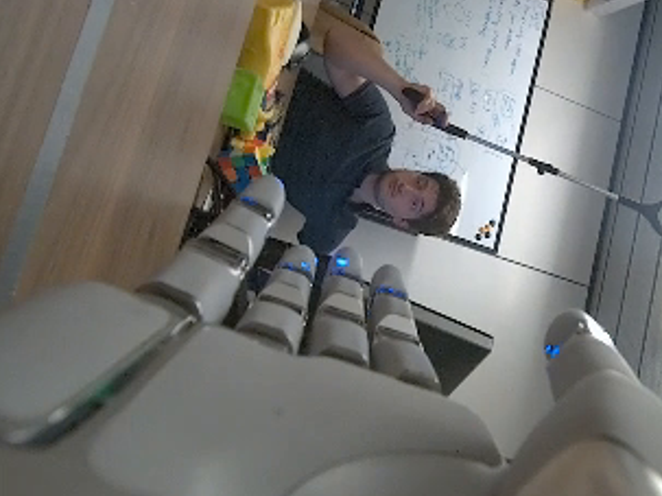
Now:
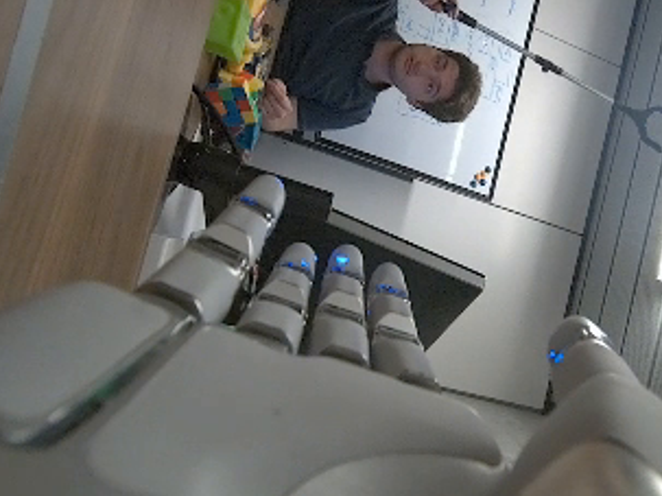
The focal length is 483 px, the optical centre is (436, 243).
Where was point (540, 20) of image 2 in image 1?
[541, 78]
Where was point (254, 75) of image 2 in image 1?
[265, 141]
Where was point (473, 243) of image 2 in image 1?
[479, 299]
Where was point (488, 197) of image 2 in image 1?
[493, 250]
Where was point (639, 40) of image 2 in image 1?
[637, 96]
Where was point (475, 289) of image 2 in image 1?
[483, 350]
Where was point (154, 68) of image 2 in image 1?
[170, 149]
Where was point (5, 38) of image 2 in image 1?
[33, 142]
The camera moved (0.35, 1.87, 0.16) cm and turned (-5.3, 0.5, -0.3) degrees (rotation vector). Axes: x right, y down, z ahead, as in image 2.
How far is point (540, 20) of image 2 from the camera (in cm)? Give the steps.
Match in image 1: (541, 78)
Lens distortion: small, but non-square pixels can throw off triangulation
Depth by eye: about 244.0 cm
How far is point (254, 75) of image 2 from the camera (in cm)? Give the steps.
Match in image 1: (265, 141)
Lens distortion: small, but non-square pixels can throw off triangulation
Depth by eye: about 69.7 cm
